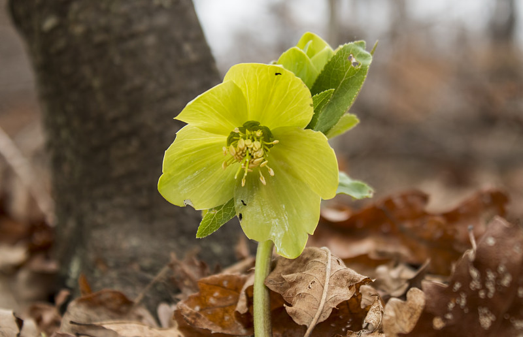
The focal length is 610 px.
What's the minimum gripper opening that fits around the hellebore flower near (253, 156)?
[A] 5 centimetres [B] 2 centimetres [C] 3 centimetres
[A]
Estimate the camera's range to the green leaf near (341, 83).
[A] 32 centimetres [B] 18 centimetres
[B]
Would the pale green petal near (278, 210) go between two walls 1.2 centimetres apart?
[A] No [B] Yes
[A]
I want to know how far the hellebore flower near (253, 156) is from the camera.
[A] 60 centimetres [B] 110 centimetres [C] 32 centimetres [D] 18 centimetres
[D]
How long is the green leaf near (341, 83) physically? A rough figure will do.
3 centimetres.
